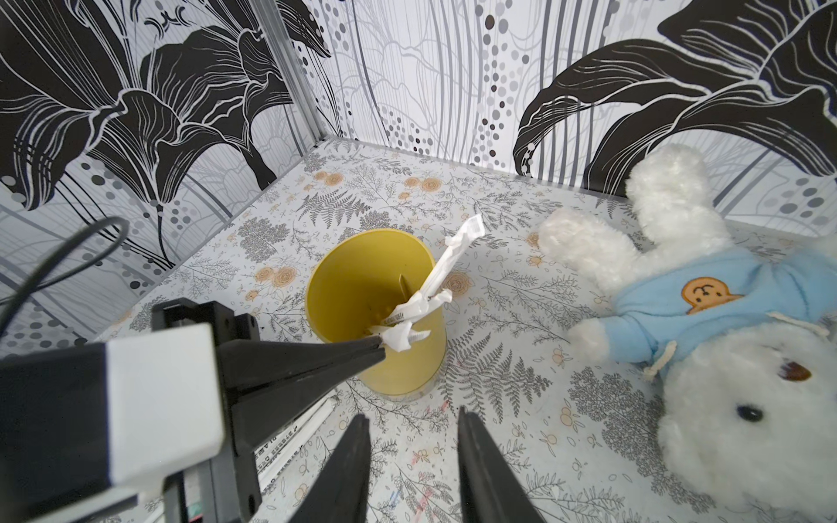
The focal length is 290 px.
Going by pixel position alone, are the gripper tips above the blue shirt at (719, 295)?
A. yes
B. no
B
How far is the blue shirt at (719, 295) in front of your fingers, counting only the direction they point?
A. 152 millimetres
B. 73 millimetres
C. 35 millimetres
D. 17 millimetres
A
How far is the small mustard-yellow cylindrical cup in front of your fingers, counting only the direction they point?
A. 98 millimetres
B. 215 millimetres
B
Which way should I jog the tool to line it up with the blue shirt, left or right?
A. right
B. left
A
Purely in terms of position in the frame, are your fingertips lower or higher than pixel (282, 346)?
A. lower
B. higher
A
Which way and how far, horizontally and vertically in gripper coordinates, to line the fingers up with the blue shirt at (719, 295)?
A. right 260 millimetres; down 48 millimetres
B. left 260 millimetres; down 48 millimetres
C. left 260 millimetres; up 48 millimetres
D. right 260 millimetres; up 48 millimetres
A
